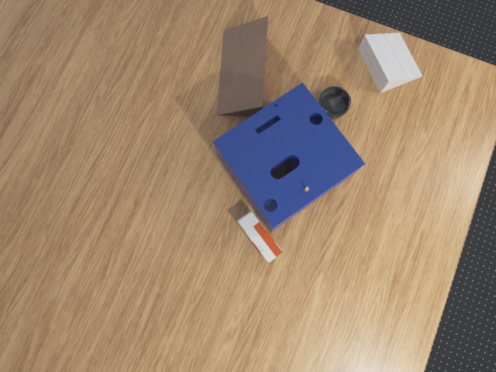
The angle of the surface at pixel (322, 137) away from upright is 90°.
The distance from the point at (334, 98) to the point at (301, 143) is 14.2 cm.
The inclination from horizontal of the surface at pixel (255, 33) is 33°.
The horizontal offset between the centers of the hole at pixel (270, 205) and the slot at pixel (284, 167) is 5.9 cm.
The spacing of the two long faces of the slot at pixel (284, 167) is 2.1 cm.
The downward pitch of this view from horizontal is 79°.
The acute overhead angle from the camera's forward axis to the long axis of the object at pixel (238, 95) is 6°.
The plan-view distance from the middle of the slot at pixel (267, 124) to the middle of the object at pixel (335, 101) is 12.6 cm.
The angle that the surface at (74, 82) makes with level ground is 0°.
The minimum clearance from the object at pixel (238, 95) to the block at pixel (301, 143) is 1.2 cm.
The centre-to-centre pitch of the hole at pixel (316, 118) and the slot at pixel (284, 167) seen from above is 8.6 cm.
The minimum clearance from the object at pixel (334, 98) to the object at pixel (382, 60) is 5.8 cm.
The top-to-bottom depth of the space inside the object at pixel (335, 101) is 1.8 cm.
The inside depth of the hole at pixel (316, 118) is 1.9 cm.
